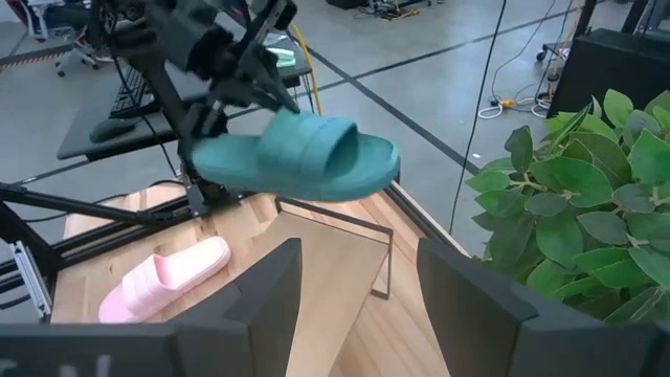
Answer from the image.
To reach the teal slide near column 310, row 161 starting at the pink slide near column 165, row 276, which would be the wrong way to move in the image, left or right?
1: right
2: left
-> 2: left
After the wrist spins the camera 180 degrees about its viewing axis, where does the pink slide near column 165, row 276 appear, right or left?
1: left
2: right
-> 2: right
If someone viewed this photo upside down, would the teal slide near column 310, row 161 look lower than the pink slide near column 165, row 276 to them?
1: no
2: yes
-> 2: yes
